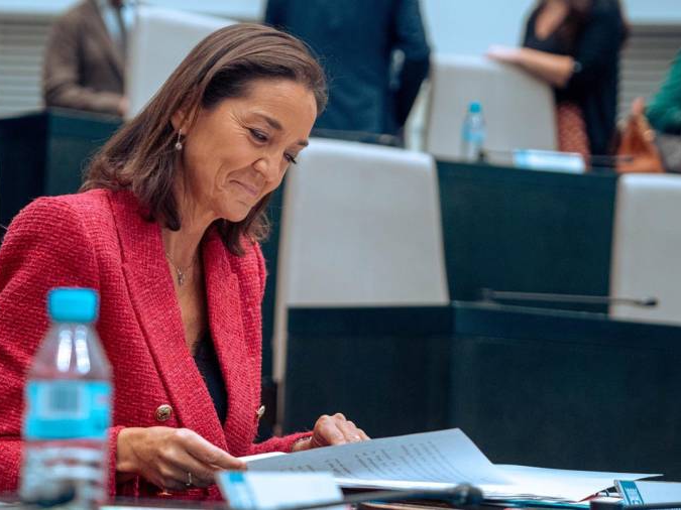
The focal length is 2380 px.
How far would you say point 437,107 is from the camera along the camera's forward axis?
8952 millimetres

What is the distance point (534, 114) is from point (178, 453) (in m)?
6.50

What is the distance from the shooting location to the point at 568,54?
880 cm

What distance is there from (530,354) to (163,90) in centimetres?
170

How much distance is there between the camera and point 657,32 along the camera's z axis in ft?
48.2

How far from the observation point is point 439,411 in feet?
16.4

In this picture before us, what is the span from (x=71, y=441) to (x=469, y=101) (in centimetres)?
718

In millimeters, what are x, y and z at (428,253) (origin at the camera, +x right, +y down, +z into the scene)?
(242, -4, 6550)

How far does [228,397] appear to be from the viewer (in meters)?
3.41

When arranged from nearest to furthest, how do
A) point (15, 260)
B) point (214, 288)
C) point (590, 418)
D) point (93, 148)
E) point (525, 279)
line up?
point (15, 260) < point (214, 288) < point (590, 418) < point (93, 148) < point (525, 279)

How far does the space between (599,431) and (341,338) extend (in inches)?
27.2

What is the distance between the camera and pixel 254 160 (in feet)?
11.0

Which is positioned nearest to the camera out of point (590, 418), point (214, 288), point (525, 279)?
point (214, 288)

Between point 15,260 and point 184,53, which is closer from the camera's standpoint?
point 15,260

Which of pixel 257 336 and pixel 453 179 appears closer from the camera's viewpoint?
pixel 257 336

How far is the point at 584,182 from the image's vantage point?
749cm

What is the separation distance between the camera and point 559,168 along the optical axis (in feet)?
25.1

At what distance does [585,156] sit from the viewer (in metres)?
8.43

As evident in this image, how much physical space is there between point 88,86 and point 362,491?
6.88 metres

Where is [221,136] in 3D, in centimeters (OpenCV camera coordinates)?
(-17, -17, 337)

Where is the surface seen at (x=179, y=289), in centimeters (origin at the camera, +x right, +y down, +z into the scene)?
(-24, 5, 354)

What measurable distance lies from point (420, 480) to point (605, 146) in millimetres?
6390

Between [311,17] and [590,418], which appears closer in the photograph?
[590,418]
